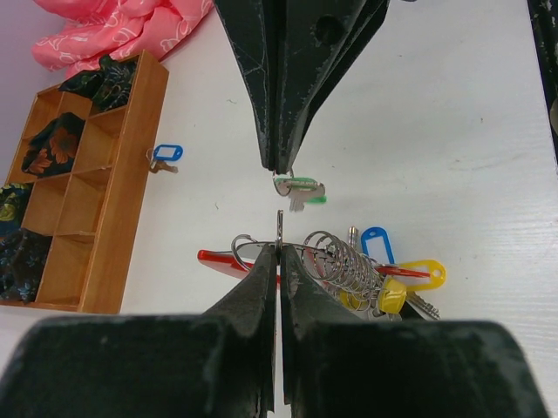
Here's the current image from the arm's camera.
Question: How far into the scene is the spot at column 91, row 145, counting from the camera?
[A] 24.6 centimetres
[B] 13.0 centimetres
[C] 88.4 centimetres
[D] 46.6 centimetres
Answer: [D] 46.6 centimetres

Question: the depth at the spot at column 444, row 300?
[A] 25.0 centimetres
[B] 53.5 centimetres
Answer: [A] 25.0 centimetres

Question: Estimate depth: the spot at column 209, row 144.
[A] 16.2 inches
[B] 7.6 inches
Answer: [A] 16.2 inches

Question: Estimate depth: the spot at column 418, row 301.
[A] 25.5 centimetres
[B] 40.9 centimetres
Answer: [A] 25.5 centimetres

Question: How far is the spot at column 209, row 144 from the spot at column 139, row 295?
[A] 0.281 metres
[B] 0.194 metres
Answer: [B] 0.194 metres

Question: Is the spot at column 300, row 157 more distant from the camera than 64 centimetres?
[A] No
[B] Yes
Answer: [A] No

